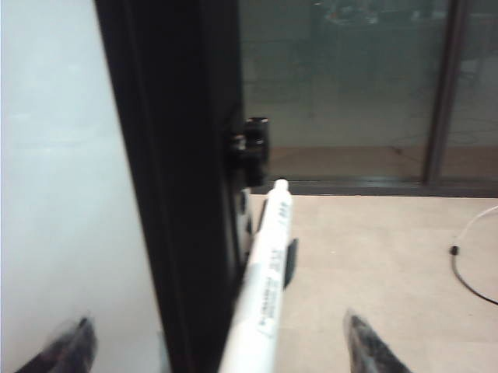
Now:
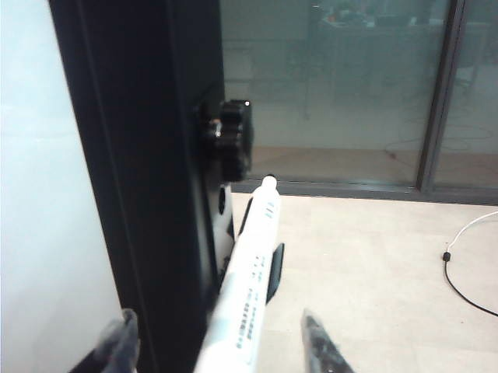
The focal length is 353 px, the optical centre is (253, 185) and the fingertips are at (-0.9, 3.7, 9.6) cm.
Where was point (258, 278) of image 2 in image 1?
[276, 269]
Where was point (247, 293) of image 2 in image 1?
[267, 281]
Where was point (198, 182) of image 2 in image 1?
[226, 187]
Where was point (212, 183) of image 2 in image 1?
[236, 187]
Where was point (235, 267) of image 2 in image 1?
[254, 261]
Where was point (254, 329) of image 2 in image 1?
[274, 310]
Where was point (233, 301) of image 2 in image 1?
[255, 289]
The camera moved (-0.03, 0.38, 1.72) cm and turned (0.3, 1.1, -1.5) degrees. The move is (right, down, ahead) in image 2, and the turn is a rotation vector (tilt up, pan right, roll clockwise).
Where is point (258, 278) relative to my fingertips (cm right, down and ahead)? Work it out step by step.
Match in image 1: (276, 269)
Lens distortion: small
Without the rotation = (276, 269) rotated by (-0.3, -1.1, 1.5) degrees = (267, 271)
Shift in x = 267 − 258 = 9 px, too small to triangulate
Depth by eye ≈ 11.2 cm
Right of the camera = (x − centre x) × depth / focal length = (258 − 253) × 11.2 / 353 = 0.2 cm
Down from the camera = (y − centre y) × depth / focal length = (278 − 185) × 11.2 / 353 = 3.0 cm
From the fingertips = (right, down, depth) − fingertips = (0.2, 3.0, 11.2) − (-0.9, 3.7, 9.6) = (1.1, -0.7, 1.6) cm
Between the fingers? no
